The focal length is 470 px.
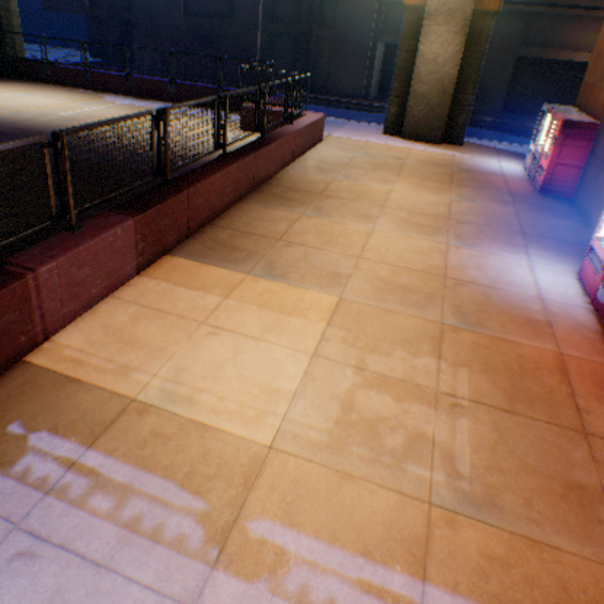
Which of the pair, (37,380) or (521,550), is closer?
(521,550)

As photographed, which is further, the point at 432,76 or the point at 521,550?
the point at 432,76

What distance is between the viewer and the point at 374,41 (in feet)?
85.8

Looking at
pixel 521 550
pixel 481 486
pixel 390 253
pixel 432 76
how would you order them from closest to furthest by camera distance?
pixel 521 550
pixel 481 486
pixel 390 253
pixel 432 76

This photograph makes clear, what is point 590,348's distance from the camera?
669 centimetres

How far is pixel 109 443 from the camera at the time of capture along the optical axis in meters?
4.42

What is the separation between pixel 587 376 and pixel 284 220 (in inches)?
227

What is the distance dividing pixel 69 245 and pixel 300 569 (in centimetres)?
436

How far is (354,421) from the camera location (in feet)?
16.5

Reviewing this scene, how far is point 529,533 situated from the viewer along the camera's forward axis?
4.22 metres

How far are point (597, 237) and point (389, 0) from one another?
74.9ft

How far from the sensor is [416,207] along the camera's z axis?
11013mm

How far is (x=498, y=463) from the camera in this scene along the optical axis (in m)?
4.80

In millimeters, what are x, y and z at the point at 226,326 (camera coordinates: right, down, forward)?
(-1014, 293, 6159)

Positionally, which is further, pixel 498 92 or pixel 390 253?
pixel 498 92

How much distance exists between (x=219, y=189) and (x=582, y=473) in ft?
23.4

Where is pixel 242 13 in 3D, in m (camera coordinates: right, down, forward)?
(-3.75, -18.05, 27.09)

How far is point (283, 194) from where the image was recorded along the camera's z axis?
10867mm

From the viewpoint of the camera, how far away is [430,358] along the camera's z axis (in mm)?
6081

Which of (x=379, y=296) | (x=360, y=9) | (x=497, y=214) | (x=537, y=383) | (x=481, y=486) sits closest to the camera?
(x=481, y=486)

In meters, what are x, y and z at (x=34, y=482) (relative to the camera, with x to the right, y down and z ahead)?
(-2.27, 1.50, 4.00)

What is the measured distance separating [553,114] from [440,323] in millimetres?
9674

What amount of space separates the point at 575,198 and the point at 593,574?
10863 millimetres
